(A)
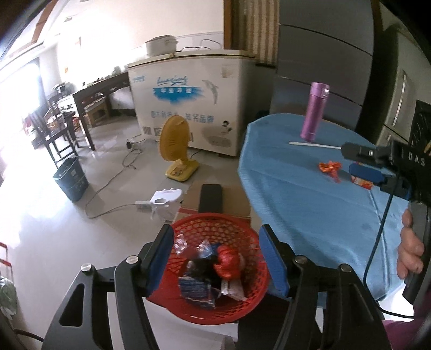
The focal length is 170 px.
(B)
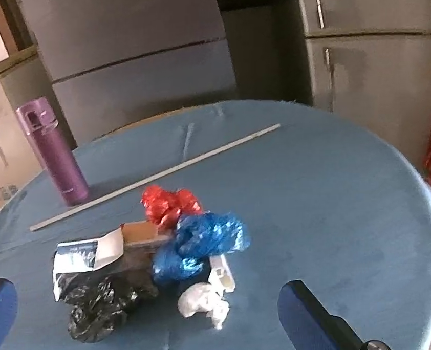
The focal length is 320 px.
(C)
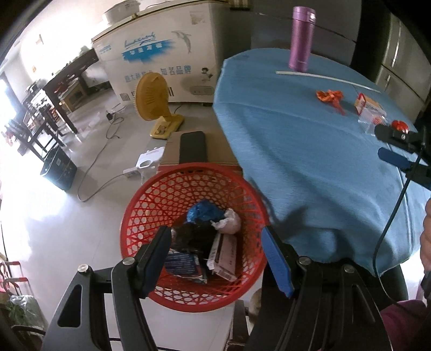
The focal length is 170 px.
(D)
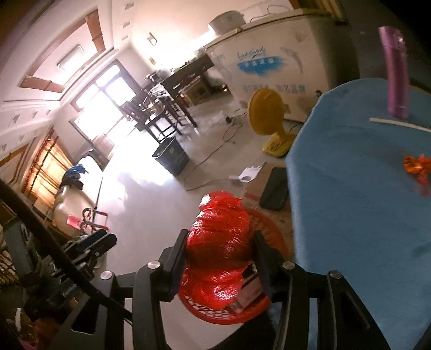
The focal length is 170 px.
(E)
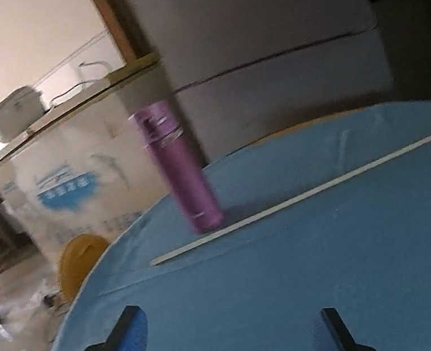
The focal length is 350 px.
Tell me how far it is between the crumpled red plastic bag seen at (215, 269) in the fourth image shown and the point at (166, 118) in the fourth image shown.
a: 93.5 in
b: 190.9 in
a
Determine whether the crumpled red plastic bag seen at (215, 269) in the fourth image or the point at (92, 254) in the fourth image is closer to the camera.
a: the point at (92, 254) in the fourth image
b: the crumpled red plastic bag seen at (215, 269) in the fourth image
b
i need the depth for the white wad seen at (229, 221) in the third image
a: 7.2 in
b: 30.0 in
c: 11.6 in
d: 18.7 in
c
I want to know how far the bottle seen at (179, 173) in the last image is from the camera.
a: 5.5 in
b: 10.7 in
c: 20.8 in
c
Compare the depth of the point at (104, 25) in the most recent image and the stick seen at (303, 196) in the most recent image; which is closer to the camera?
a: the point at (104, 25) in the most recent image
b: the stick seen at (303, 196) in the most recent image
b
